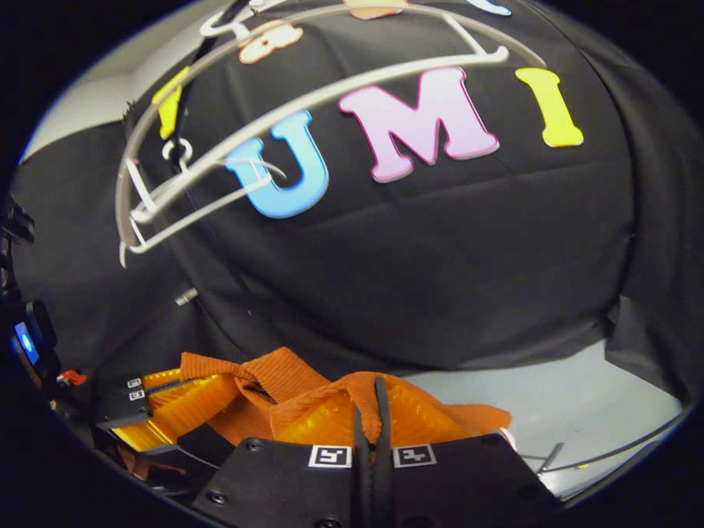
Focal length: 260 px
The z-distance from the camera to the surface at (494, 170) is 0.504 metres.
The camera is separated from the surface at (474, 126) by 0.466 metres.
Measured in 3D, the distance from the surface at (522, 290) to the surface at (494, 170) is 0.428 metres.
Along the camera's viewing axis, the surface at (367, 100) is 0.499 metres out.
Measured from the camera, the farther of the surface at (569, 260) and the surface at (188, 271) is the surface at (188, 271).
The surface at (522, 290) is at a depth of 0.642 metres.
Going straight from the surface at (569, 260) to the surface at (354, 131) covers 0.762 metres.
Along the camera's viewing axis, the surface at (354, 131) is 0.550 metres out.
